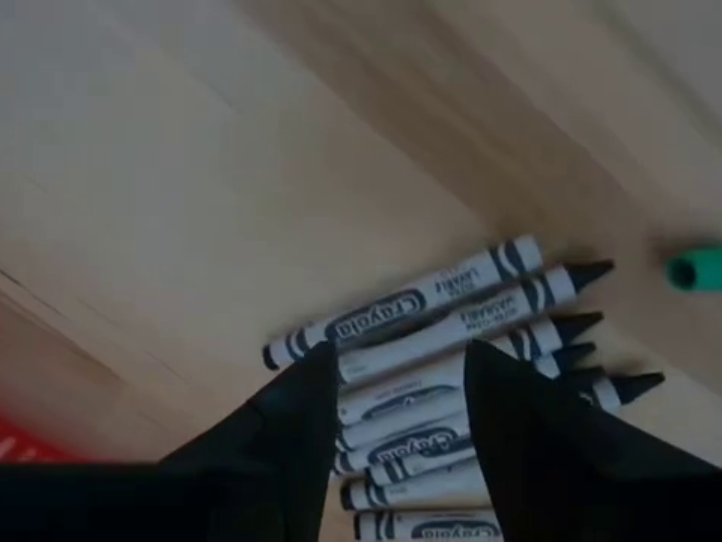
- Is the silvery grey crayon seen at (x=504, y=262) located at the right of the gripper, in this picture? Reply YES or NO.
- YES
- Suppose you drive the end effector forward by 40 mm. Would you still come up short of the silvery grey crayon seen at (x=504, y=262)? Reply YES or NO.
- NO
